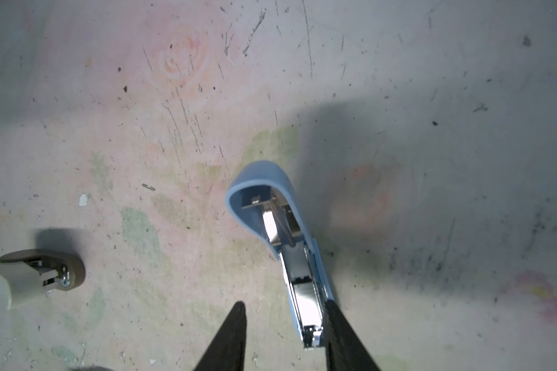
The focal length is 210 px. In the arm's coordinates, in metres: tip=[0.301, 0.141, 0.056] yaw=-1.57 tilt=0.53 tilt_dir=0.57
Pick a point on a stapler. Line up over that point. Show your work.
Stapler: at (304, 287)
Where the gripper would land: (294, 284)
Error right in the picture ≈ 0.006 m
Error up in the picture ≈ -0.001 m
Picture right, in the arm's axes = (cos(yaw), sin(yaw)) = (cos(-1.57), sin(-1.57)) = (0.001, -1.000)
Picture up, in the arm's axes = (-sin(yaw), cos(yaw)) = (1.000, 0.001)
Move = error right × picture right + error up × picture up = 0.006 × (0.001, -1.000) + (-0.001) × (1.000, 0.001) = (-0.001, -0.006) m
Goal = tip + move = (0.301, 0.141) + (-0.001, -0.006) = (0.300, 0.135) m
Distance to move = √((-0.001)² + (-0.006)²) = 0.006 m
Already lined up (within 0.02 m)? 0.006 < 0.02, so yes
